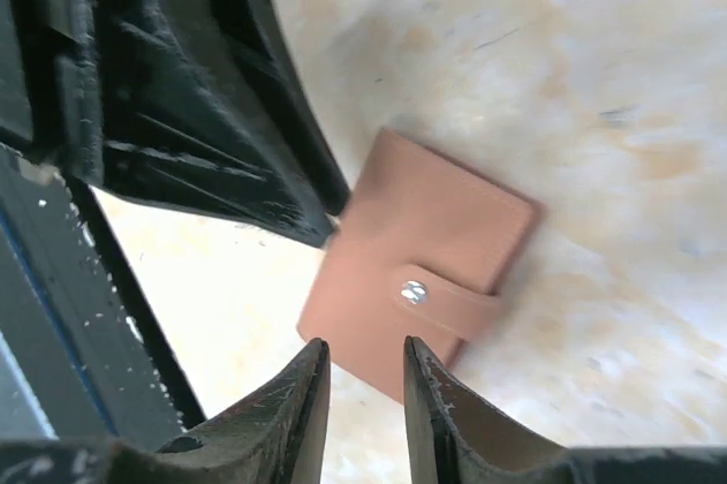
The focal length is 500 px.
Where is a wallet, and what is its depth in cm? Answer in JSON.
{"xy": [434, 227], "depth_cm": 20.1}
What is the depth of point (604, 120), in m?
0.191
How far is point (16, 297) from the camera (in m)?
0.331
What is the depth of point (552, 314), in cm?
21.6
